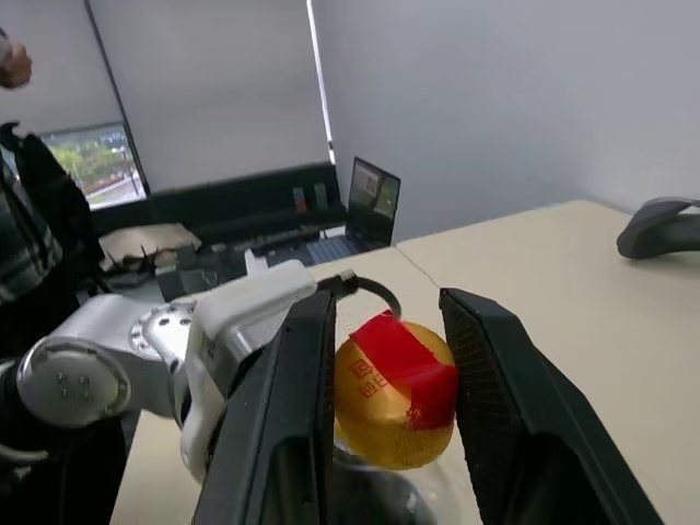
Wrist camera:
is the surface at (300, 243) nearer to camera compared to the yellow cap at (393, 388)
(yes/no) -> no
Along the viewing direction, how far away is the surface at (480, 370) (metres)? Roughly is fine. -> roughly 0.08 m
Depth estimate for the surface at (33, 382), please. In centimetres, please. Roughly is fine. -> roughly 23 cm
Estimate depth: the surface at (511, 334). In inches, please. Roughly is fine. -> roughly 3 in
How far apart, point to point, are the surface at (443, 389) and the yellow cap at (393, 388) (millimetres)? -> roughly 10 mm
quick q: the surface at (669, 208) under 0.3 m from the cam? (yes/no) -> no
